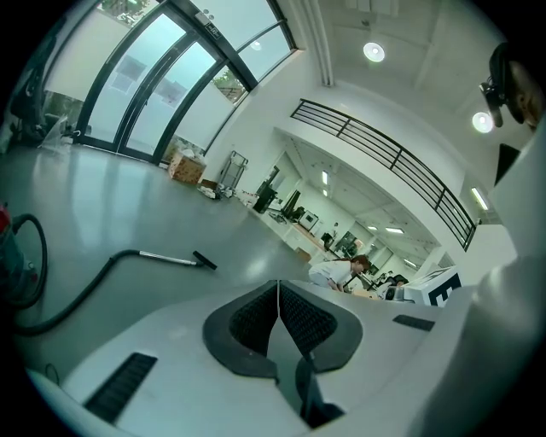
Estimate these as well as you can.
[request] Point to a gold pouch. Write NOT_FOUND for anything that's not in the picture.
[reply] NOT_FOUND
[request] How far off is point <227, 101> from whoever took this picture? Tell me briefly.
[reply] The estimated depth of point <227, 101> from the camera is 2.17 meters.
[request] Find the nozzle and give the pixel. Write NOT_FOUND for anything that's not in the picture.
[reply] <205, 261>
